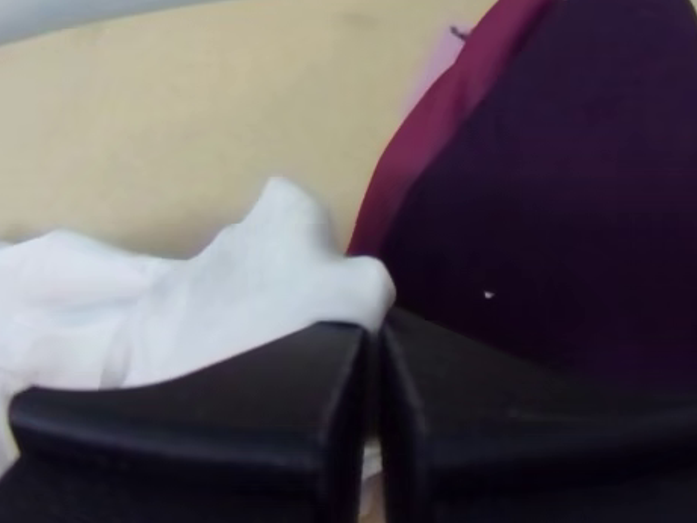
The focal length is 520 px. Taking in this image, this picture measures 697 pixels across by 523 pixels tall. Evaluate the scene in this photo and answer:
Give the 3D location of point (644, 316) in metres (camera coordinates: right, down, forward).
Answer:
(0.089, 0.020, 0.140)

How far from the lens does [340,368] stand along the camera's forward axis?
0.221 feet

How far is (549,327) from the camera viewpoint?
158 mm

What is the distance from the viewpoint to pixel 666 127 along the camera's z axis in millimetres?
139

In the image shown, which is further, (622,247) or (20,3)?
(20,3)

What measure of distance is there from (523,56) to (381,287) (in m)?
0.124

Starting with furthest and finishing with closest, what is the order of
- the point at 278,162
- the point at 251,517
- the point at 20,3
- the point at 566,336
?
1. the point at 20,3
2. the point at 278,162
3. the point at 566,336
4. the point at 251,517

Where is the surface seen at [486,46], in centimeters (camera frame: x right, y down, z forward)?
(5.6, -8.7, 19.3)

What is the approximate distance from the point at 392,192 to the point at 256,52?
25.2cm

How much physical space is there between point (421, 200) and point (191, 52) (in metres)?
0.337

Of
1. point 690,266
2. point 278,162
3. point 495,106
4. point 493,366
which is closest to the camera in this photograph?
point 493,366

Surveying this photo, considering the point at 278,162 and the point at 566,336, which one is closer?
the point at 566,336

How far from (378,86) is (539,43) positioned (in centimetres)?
21.8

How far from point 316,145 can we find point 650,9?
26.4 centimetres

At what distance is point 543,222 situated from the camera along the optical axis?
0.160 meters

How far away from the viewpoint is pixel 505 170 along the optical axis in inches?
6.71

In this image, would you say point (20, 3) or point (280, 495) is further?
point (20, 3)

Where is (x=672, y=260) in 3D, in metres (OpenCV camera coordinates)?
(0.097, 0.003, 0.135)

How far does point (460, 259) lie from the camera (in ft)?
0.584

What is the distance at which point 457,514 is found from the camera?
0.128ft

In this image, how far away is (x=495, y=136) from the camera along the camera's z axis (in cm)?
17.6

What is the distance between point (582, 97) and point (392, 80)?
0.242 meters

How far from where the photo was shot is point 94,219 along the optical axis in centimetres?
40.2
